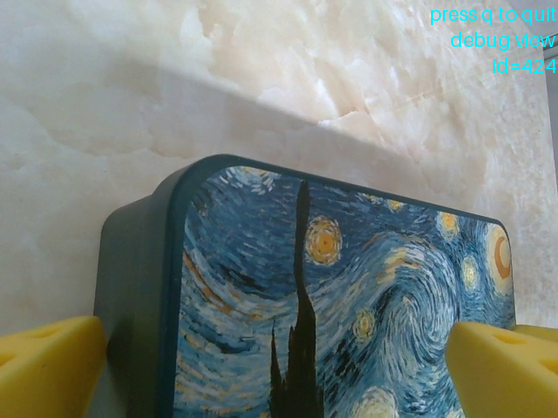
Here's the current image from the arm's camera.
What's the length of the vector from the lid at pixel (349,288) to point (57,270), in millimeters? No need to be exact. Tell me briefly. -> That's roughly 96 millimeters.
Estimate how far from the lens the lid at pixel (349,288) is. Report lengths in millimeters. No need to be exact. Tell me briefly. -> 92 millimeters or so.
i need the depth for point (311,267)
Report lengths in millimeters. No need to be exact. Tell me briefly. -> About 85 millimeters.
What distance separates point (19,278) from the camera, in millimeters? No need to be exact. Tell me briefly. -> Around 109 millimeters.
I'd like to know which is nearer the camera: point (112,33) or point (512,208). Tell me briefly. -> That would be point (112,33).
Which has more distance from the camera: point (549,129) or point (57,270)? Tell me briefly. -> Point (549,129), I'd say.
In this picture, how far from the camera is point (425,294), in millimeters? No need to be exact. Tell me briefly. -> Looks like 115 millimeters.
